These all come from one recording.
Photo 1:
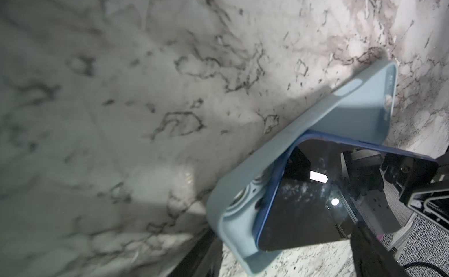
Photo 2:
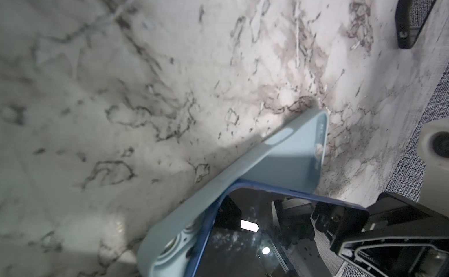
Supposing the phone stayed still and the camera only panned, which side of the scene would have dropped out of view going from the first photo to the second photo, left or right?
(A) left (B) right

A

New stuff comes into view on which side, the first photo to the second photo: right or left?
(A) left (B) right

B

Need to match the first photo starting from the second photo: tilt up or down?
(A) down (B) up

A

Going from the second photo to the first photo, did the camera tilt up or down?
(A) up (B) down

B

